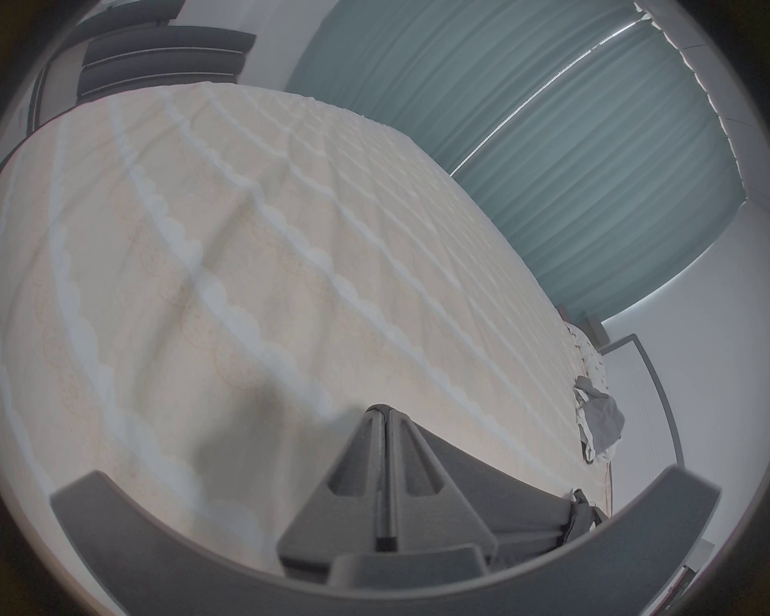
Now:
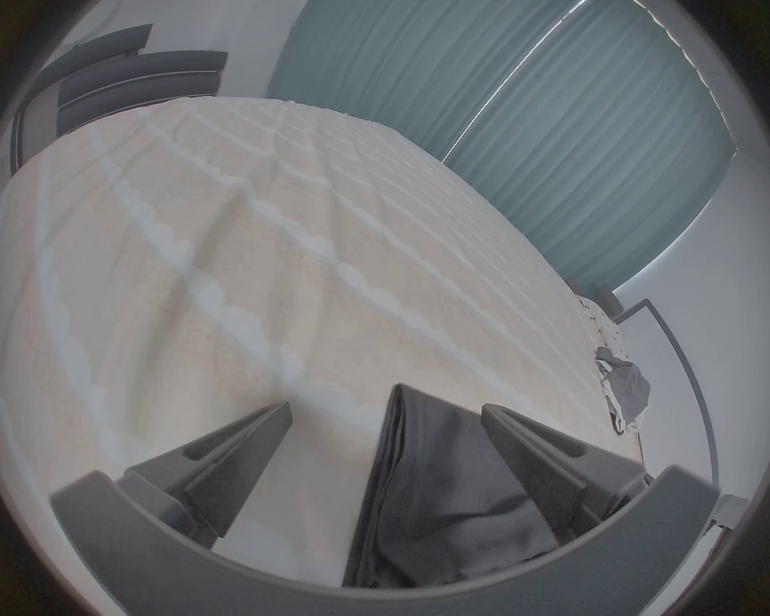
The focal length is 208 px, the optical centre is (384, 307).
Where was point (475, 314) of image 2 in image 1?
[454, 333]
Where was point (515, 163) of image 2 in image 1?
[522, 186]
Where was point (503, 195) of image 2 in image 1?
[506, 215]
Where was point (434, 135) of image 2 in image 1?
[448, 147]
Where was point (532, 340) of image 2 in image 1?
[509, 363]
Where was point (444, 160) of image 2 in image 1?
[454, 173]
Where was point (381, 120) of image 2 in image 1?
[398, 125]
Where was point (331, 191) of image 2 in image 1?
[336, 201]
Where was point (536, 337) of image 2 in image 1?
[514, 360]
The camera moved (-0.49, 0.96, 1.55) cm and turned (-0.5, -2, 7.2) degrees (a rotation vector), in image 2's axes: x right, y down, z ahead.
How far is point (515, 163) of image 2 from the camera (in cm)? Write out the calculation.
In image 1: (522, 186)
Lens distortion: too large to triangulate
Depth: about 104.7 cm
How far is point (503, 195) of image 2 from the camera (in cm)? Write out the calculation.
In image 1: (506, 215)
Lens distortion: too large to triangulate
Depth: about 120.9 cm
